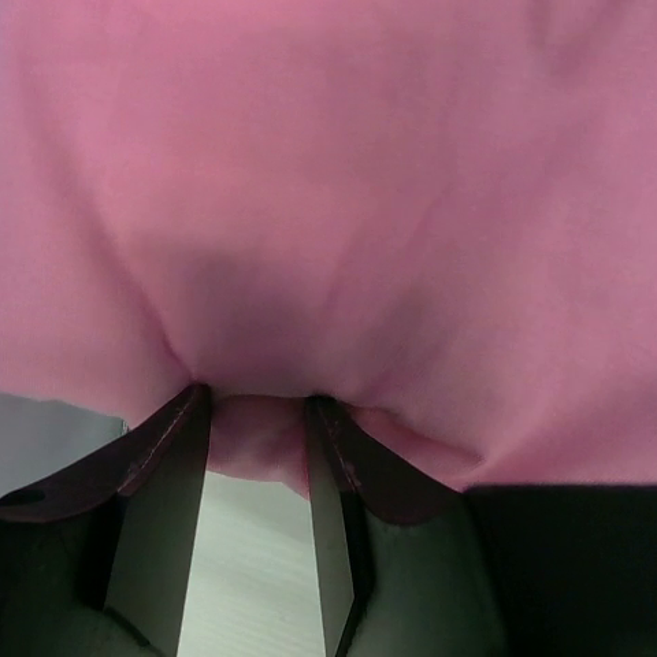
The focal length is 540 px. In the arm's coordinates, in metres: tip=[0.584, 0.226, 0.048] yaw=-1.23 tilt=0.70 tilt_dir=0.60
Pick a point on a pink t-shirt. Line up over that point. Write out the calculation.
Pink t-shirt: at (363, 204)
Going straight down, the gripper lands at: (256, 397)
Error right in the picture ≈ 0.027 m
Error up in the picture ≈ 0.052 m
Picture right, in the arm's axes = (cos(yaw), sin(yaw)) = (cos(-1.23), sin(-1.23)) = (0.334, -0.942)
Picture up, in the arm's axes = (-sin(yaw), cos(yaw)) = (0.942, 0.334)
Move = error right × picture right + error up × picture up = 0.027 × (0.334, -0.942) + 0.052 × (0.942, 0.334) = (0.058, -0.008) m
New position = tip + move = (0.584, 0.226) + (0.058, -0.008) = (0.642, 0.218) m
Length of the move = √(0.058² + (-0.008)²) = 0.059 m
Lined up to begin with (within 0.02 m)? 0.059 ≥ 0.02, so no
